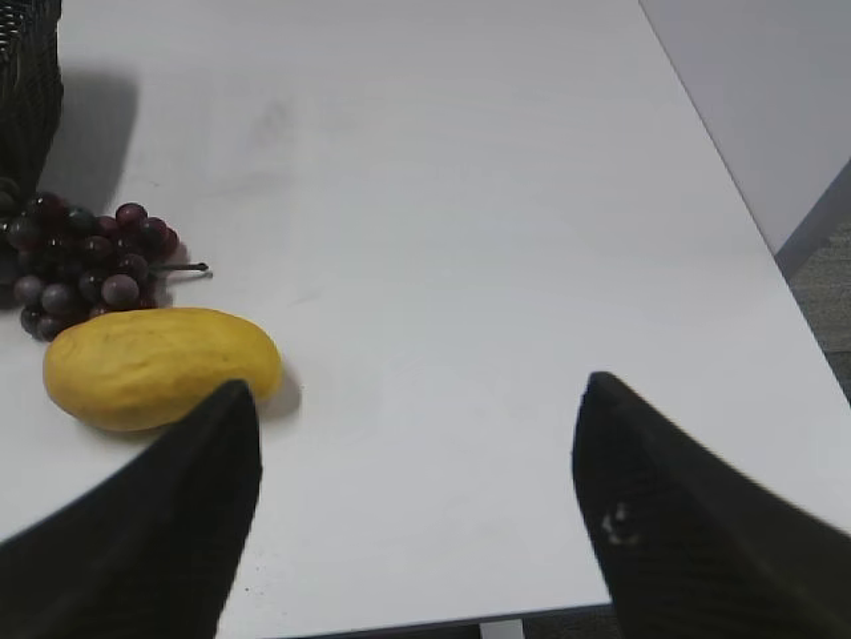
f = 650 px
- For alignment with the black basket at [31, 83], would you move the gripper left or right?
- Left
- Looking through the gripper camera, what's the vertical distance between the gripper's aim line and the black basket at [31, 83]?
- Up by 20 millimetres
- How far should I advance the hand so its fingertips are level with the black basket at [31, 83]?
- 365 millimetres
